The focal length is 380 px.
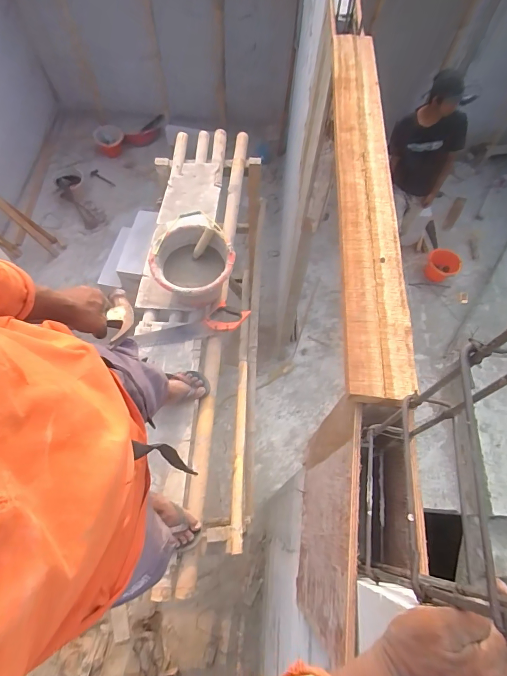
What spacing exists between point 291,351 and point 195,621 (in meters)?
1.803

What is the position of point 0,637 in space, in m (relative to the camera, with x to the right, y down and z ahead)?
(-0.104, 0.123, 0.155)

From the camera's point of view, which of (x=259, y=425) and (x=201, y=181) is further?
(x=259, y=425)

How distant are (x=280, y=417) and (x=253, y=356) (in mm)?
948

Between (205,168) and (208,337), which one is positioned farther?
(205,168)

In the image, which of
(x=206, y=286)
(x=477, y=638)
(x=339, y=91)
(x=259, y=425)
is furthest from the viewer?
(x=259, y=425)

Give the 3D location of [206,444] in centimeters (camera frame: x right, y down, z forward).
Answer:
(-15.2, 34.4, 121.3)

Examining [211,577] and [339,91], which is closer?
[339,91]

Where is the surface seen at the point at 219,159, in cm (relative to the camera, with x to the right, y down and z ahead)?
(-16.6, -86.7, 183.3)

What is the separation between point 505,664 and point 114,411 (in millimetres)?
383

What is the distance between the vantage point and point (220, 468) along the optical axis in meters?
2.604

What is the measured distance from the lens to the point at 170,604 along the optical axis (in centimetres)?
223.7

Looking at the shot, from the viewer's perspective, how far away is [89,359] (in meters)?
0.387

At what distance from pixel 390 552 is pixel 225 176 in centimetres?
169.0

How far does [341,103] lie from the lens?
945 mm

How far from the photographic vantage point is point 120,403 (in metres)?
0.382

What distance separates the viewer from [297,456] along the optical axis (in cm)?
260.5

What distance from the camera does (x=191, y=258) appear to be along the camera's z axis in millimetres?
1392

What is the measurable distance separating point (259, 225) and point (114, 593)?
6.571 feet

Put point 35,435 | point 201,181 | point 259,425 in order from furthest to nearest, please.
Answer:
point 259,425
point 201,181
point 35,435

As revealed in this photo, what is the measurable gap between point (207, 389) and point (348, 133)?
856 mm

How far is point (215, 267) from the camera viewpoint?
4.479 feet

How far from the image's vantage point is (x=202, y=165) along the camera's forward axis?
1.710 meters
